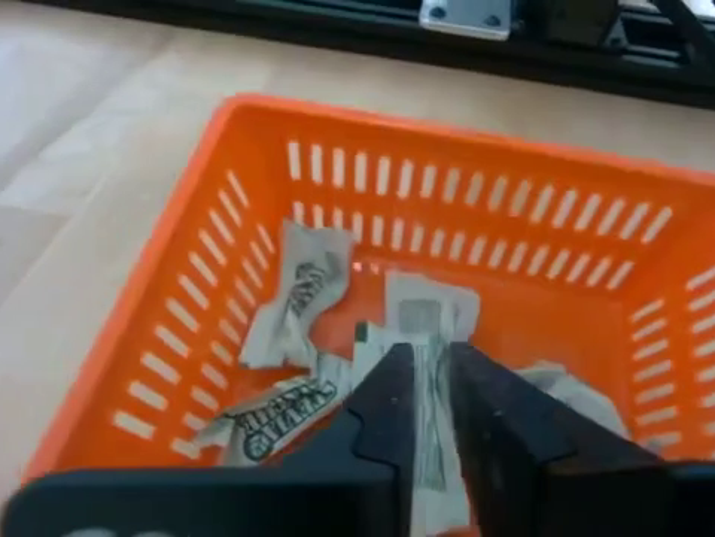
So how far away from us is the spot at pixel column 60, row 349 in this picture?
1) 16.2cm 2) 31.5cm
1
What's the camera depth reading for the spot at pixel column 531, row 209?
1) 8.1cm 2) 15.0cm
2
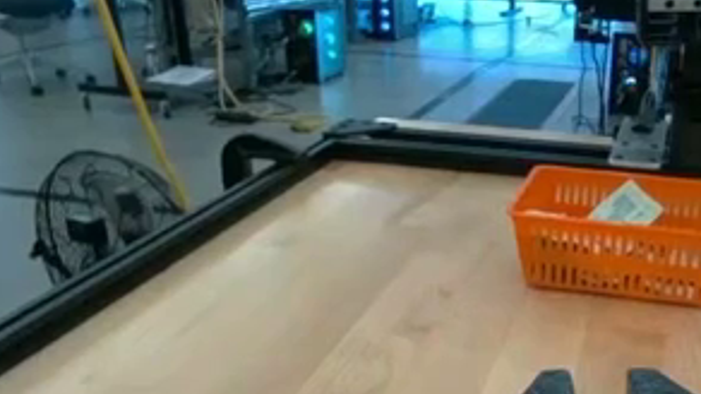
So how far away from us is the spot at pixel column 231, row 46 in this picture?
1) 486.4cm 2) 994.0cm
1
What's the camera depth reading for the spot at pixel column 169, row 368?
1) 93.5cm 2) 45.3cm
2
